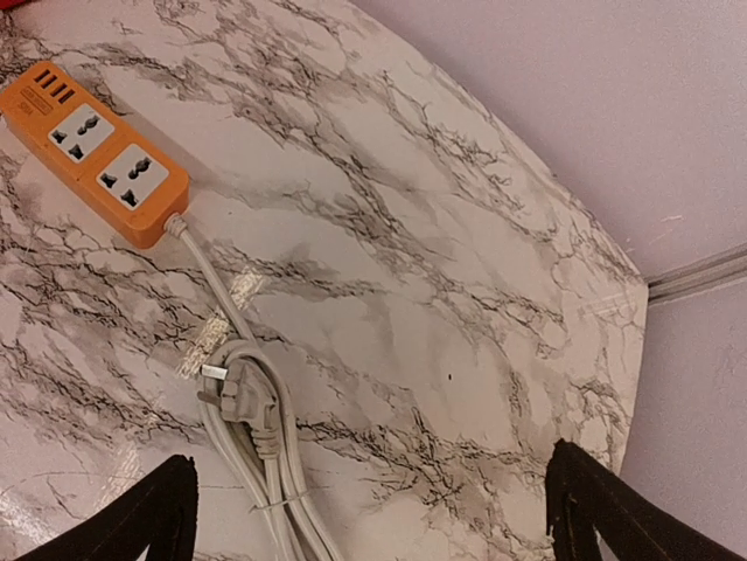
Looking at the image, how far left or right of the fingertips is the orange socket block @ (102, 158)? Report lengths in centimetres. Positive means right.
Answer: -15.5
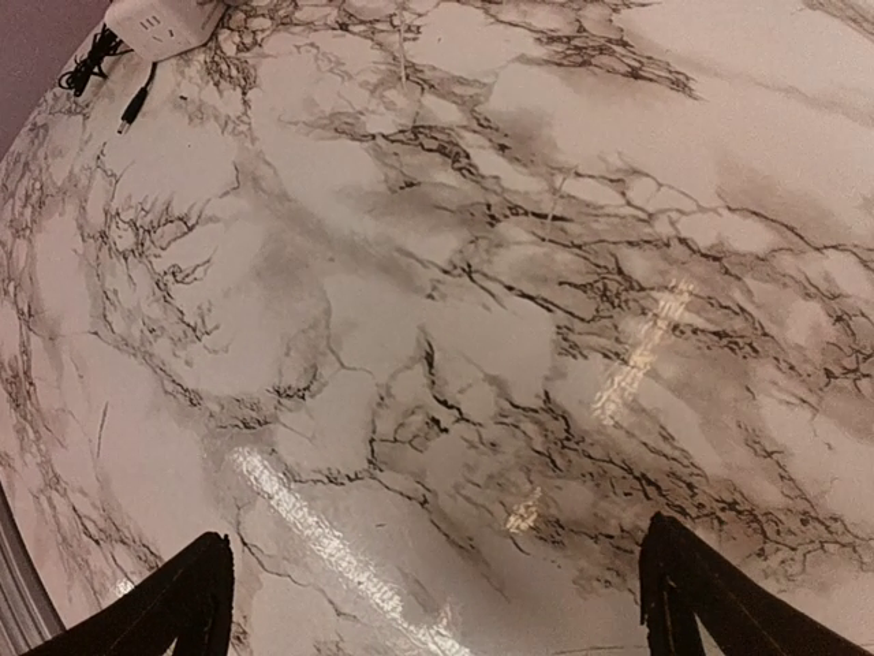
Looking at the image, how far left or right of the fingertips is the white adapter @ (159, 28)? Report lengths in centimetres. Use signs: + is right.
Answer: -16.5
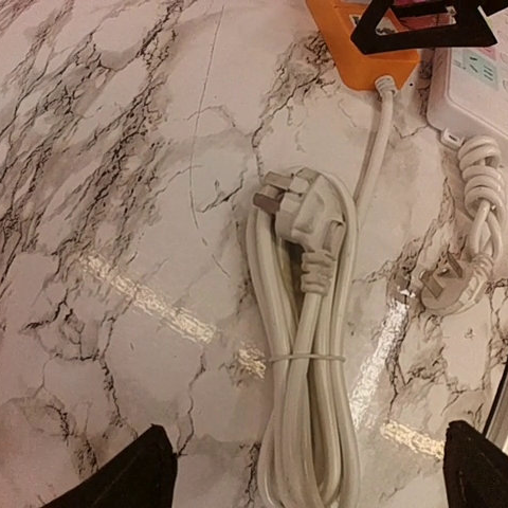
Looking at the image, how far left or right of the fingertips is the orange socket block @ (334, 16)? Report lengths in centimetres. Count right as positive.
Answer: 1.9
